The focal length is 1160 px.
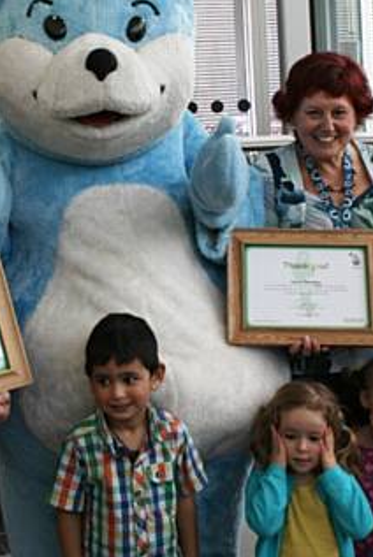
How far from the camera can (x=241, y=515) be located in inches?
108

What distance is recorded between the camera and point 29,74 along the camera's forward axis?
226 cm

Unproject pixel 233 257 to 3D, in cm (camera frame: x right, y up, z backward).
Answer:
(9, 4, -231)

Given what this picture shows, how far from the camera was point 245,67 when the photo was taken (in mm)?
7953

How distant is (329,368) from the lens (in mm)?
2564

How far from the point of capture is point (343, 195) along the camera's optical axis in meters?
2.50

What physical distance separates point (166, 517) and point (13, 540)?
47 centimetres

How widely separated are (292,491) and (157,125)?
29.9 inches

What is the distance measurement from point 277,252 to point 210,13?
231 inches

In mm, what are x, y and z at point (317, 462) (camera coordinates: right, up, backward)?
(247, -348, -2248)

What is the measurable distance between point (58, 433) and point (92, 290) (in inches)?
11.4

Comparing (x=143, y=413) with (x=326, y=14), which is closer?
(x=143, y=413)

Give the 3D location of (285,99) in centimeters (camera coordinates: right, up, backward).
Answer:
(22, 39, -252)

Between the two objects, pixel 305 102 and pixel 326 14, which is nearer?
pixel 305 102

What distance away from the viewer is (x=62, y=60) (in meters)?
2.22

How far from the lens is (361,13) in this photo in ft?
22.8

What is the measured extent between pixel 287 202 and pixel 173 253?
29 cm

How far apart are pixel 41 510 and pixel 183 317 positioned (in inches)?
20.7

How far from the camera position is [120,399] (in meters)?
2.12

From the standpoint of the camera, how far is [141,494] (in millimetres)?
2170
